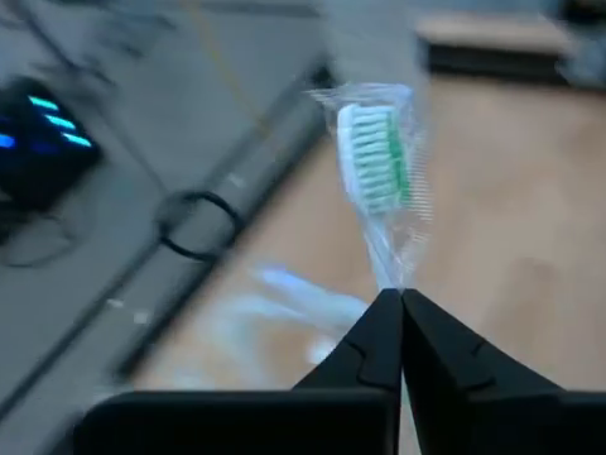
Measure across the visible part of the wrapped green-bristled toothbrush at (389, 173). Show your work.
Real span ≈ 21.9 cm
Edge pixels: (357, 83), (420, 256)
Apparent span = √((420 − 357)² + (256 − 83)²) = 184 px
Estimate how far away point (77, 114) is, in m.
2.60
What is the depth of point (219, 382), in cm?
39.5
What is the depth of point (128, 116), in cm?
244.6
